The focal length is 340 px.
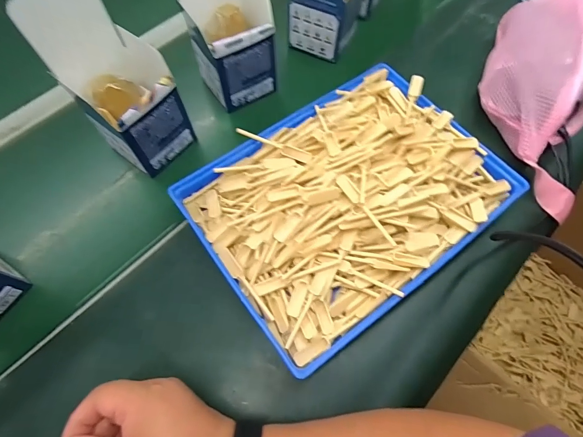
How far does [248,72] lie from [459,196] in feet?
0.968

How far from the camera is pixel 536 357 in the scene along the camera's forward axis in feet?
2.402

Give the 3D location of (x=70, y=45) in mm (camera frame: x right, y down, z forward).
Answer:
(-212, -167, 328)

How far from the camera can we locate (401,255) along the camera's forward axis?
0.342m

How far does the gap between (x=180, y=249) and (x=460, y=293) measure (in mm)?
324

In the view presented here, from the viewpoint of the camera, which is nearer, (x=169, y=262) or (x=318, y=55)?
(x=169, y=262)

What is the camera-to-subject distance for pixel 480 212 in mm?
356

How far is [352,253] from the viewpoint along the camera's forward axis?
0.345 m

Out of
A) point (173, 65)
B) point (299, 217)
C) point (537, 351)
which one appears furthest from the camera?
point (537, 351)

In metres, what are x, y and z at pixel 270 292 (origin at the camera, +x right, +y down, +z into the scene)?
(-0.021, 0.073, 0.336)

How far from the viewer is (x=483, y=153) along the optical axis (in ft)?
1.276

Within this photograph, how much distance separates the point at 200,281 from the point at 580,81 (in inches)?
20.65

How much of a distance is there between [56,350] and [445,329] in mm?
404

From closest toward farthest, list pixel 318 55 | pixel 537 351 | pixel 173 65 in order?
pixel 173 65, pixel 318 55, pixel 537 351

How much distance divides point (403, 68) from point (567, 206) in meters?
0.323

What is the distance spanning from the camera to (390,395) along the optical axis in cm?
32.5

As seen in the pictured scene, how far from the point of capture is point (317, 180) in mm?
359

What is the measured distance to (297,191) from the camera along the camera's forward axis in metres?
0.354

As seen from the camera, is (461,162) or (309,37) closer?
(461,162)

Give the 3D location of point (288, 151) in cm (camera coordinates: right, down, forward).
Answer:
(-0.3, -7.6, 39.0)

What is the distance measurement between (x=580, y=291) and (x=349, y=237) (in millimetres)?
774

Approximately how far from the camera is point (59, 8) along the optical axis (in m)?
0.309

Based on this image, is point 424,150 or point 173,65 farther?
point 173,65
